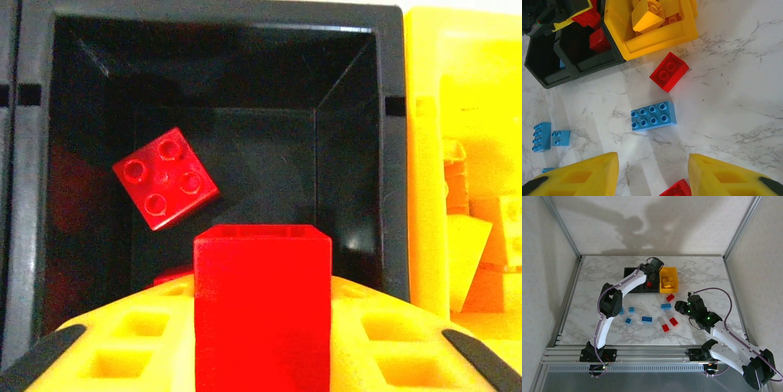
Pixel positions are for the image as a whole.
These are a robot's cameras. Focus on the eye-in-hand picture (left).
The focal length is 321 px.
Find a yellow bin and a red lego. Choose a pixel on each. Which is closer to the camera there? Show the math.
Yellow bin: at (424, 204), depth ≈ 10.0 cm
Red lego: at (263, 278), depth ≈ 6.8 cm
Depths: 6.8 < 10.0
Answer: red lego
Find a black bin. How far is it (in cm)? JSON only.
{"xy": [393, 163], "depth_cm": 10.0}
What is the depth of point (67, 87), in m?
0.103
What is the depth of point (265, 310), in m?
0.068
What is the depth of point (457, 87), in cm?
14.7
